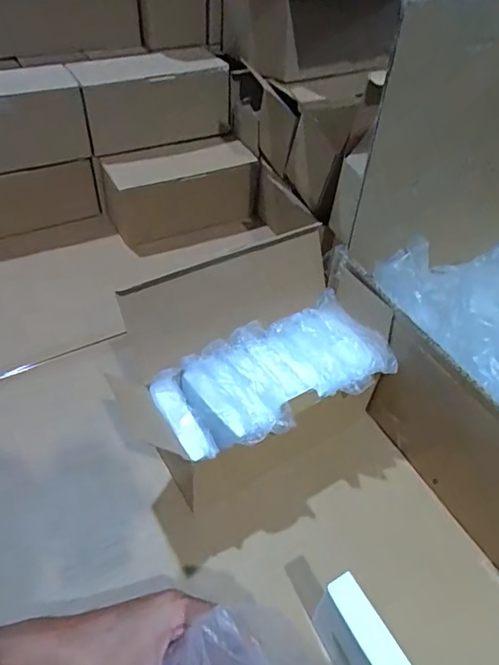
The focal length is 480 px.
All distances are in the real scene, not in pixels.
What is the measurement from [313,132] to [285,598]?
20.81 inches

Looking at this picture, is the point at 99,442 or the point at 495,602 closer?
the point at 495,602

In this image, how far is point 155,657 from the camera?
1.042 ft

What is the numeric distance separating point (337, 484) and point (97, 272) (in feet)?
1.538

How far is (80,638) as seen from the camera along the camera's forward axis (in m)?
0.316

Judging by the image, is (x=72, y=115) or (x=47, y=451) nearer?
(x=47, y=451)

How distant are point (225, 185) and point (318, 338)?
35.5 cm

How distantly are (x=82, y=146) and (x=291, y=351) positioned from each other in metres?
0.430

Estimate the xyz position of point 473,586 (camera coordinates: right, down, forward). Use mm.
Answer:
(191, 217, 406)

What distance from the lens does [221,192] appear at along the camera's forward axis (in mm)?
724

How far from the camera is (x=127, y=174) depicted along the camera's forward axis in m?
0.658

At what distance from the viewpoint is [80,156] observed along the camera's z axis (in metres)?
0.660

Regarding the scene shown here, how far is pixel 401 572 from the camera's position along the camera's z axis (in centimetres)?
41.5

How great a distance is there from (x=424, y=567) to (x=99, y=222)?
63.1 centimetres

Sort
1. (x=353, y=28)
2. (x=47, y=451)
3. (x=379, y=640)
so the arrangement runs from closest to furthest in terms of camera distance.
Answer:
1. (x=379, y=640)
2. (x=47, y=451)
3. (x=353, y=28)

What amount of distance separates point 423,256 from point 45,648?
18.83 inches

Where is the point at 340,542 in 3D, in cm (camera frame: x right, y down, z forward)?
(8.2, 18.8, 42.7)

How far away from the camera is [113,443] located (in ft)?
1.583

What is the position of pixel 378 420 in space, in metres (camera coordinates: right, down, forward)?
(0.138, 0.095, 0.509)

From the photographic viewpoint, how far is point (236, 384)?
40.6cm

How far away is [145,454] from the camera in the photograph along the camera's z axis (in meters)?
0.475

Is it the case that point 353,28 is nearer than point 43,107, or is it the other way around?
point 43,107

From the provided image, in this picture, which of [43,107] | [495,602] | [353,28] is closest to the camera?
[495,602]
